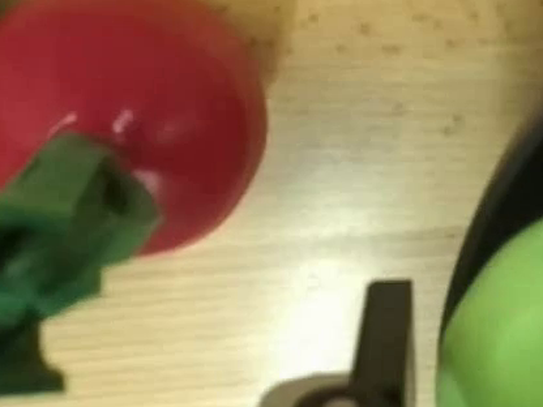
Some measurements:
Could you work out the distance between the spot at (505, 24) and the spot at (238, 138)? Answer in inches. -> About 2.5 in.
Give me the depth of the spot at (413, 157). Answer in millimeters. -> The camera is 218 mm from the spot at (413, 157).
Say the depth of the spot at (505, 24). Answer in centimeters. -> Roughly 19.9 cm from the viewpoint.
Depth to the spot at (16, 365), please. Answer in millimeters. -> The depth is 121 mm.
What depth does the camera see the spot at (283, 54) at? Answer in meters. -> The camera is 0.212 m from the spot at (283, 54).
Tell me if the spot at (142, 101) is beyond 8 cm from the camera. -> Yes
